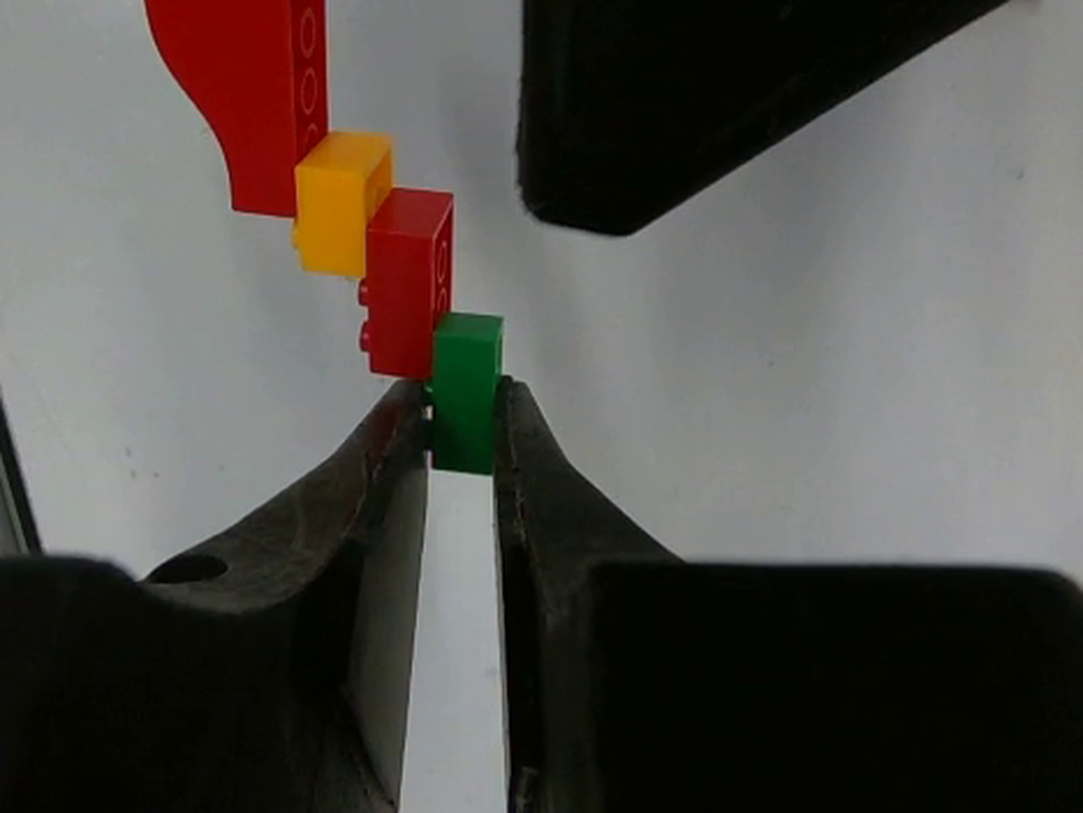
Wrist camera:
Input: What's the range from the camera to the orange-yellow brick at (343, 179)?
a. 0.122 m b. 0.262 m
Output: a. 0.122 m
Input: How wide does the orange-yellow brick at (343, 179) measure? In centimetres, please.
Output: 1.1 cm
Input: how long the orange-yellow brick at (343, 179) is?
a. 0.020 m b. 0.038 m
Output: a. 0.020 m
